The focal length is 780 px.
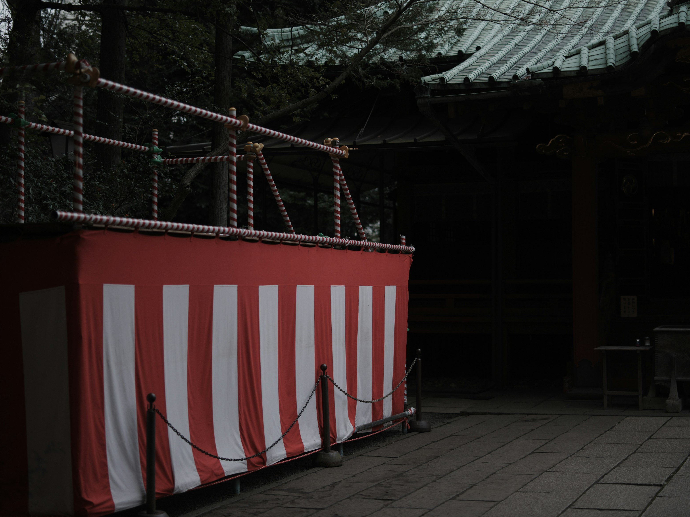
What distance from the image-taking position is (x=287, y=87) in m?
10.8

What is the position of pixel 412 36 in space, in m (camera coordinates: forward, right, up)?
(11.65, 1.01, 3.30)

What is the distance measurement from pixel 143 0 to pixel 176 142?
4287 millimetres

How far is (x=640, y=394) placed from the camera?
31.4 feet

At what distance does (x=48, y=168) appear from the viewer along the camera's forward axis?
9.18 m

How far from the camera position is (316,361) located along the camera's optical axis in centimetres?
705

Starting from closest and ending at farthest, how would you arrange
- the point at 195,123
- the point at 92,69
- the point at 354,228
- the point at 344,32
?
the point at 92,69
the point at 344,32
the point at 195,123
the point at 354,228

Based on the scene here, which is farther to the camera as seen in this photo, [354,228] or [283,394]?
[354,228]

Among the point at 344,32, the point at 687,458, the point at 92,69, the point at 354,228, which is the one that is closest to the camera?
the point at 92,69

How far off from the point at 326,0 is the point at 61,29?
28.6ft

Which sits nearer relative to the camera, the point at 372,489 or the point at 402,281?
the point at 372,489

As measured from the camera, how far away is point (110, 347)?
4840mm

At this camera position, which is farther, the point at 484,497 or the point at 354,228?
the point at 354,228

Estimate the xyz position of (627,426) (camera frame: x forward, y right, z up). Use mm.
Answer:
(8535, 3082, -1837)

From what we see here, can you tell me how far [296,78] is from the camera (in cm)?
1071

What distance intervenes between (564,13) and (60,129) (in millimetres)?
9731

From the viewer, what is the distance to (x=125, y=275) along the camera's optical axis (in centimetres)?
493

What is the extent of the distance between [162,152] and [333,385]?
281cm

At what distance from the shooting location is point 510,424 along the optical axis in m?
9.04

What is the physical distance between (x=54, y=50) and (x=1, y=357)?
12366 mm

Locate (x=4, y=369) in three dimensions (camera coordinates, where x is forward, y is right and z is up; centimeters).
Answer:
(484, -210, -69)

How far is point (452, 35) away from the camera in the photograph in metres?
13.2

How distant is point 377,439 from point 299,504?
2.76 m
